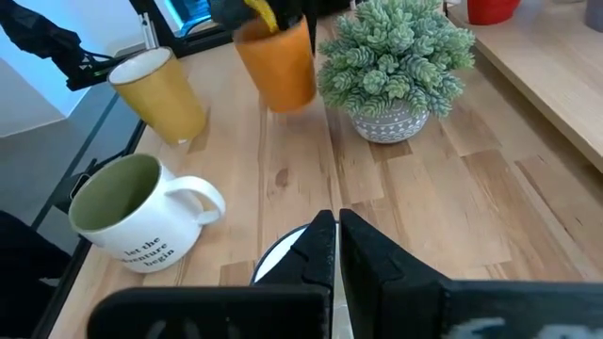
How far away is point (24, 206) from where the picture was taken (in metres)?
1.906

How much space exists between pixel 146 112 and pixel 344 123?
27.3 cm

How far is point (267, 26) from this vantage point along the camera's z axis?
322mm

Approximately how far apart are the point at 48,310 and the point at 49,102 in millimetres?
2910

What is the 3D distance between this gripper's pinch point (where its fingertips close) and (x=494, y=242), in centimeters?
21.1

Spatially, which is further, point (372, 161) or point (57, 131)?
point (57, 131)

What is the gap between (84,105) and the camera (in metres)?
2.693

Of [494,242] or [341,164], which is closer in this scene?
[494,242]

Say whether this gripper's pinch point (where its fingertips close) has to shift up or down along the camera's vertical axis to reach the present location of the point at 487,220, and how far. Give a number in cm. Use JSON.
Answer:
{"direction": "down", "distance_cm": 2.6}

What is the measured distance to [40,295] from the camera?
0.400 meters

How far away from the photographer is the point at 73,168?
6.757 ft

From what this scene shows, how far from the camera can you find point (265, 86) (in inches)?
13.40

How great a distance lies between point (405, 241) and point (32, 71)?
319.7 centimetres

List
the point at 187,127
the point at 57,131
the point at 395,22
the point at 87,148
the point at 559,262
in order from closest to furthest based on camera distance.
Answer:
the point at 559,262 < the point at 395,22 < the point at 187,127 < the point at 87,148 < the point at 57,131

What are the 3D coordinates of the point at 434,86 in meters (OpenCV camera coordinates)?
(0.120, -0.079, 0.285)

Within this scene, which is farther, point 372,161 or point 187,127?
point 187,127

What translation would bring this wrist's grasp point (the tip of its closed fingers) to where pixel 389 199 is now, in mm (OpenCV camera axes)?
(74, 11, 201)

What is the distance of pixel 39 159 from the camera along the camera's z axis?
2.262 m

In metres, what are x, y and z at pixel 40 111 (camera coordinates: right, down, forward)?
(-2.219, -0.489, 2.522)

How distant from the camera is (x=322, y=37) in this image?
58.4 centimetres

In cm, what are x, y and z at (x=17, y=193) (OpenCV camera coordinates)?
(-194.8, 15.8, 203.5)

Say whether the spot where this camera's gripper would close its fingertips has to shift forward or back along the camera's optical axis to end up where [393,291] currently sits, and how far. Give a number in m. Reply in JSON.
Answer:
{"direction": "back", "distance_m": 0.054}

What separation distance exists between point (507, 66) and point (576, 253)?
20.3 centimetres

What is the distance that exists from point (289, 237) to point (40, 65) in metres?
3.238

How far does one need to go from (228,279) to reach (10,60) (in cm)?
301.5

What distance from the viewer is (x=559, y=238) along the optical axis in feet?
0.799

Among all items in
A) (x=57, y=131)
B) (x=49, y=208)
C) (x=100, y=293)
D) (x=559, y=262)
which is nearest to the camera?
(x=559, y=262)
